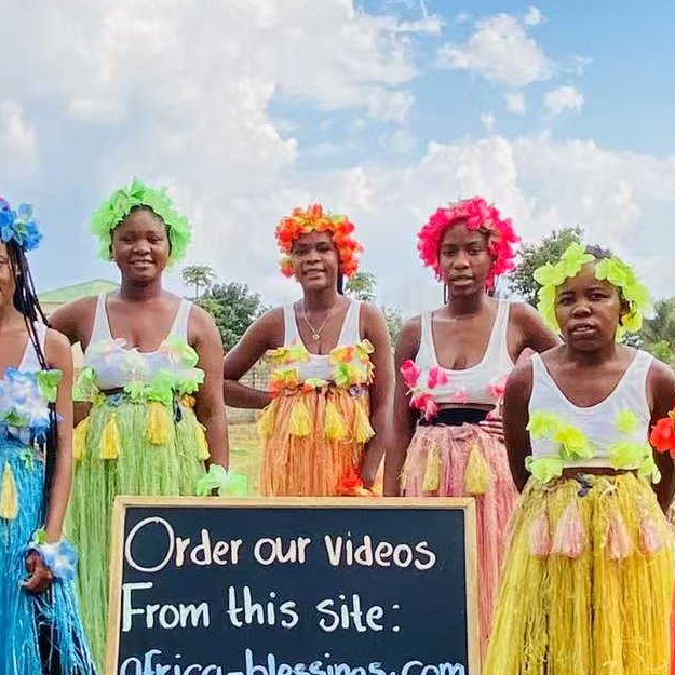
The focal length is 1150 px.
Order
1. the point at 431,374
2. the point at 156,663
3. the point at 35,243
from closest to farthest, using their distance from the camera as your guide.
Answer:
the point at 156,663
the point at 35,243
the point at 431,374

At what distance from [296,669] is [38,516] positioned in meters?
1.00

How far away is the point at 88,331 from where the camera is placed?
4.22 metres

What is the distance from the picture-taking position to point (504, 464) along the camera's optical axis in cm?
431

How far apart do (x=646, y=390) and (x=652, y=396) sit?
0.05 m

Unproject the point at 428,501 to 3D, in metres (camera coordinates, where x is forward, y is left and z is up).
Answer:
(3.08, -0.24, -0.44)

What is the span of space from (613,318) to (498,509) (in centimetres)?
109

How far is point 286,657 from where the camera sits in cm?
299

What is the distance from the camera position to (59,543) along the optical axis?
3424 millimetres

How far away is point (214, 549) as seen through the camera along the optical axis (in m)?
3.07

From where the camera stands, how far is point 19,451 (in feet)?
11.4

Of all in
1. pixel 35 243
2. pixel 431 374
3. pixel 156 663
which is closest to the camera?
pixel 156 663

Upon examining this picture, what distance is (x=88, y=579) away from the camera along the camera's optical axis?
161 inches

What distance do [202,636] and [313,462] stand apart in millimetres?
1872

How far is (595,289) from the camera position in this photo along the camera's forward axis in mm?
3413

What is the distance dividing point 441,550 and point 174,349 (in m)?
1.48

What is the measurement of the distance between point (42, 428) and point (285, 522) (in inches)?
35.1

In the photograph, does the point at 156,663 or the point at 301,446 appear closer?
the point at 156,663

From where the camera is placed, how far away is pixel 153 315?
13.9 ft

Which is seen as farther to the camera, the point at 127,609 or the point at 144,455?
the point at 144,455

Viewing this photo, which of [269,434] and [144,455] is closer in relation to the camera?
[144,455]

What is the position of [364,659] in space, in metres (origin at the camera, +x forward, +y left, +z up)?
(2.98, -0.07, -0.85)

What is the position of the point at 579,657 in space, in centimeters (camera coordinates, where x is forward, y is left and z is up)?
(328, -70, -92)
